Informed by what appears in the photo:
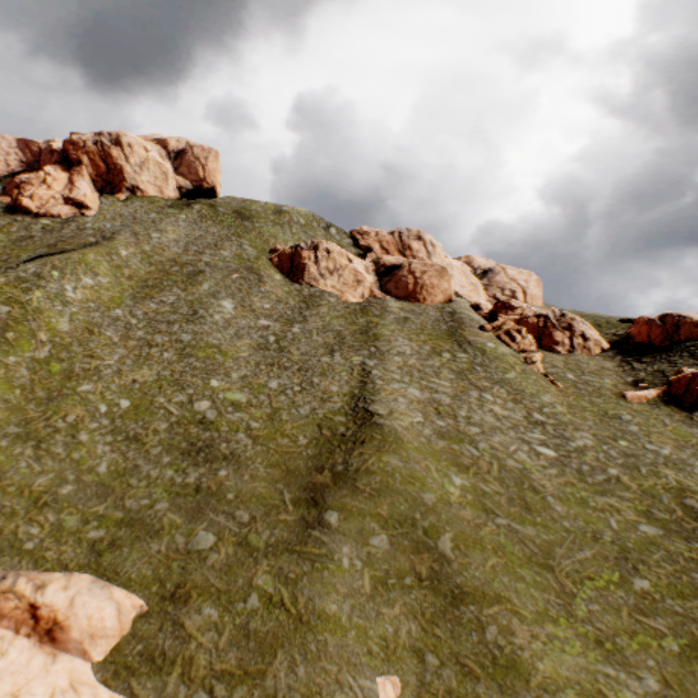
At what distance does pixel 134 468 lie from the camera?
95.7ft

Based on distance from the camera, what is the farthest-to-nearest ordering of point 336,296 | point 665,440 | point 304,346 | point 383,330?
1. point 336,296
2. point 383,330
3. point 304,346
4. point 665,440

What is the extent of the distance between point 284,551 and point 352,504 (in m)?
4.91

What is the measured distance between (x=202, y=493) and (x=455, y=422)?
18913 millimetres

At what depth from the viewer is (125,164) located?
243 feet

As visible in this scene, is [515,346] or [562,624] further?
[515,346]

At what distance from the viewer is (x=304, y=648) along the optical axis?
19.6m

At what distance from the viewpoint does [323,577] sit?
22915 mm

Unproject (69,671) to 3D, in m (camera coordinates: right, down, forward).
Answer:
(-10.16, 11.58, 17.59)

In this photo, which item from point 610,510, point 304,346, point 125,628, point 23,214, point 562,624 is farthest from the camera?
point 23,214

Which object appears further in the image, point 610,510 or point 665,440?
point 665,440

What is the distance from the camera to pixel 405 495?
2825 cm

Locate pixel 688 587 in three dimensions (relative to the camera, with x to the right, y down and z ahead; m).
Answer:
(15.61, 10.98, 25.43)

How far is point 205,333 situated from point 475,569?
101 feet

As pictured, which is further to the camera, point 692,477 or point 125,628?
point 692,477

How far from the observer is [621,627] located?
2310 centimetres

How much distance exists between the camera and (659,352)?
182ft

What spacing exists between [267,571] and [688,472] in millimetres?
28897

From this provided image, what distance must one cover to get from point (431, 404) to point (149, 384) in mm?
22144

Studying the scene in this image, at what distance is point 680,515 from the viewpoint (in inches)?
1220

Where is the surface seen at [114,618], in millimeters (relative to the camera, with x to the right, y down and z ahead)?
(-9321, 10567, 19251)

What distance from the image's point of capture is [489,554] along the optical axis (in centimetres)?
2573

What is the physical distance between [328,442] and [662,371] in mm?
37995
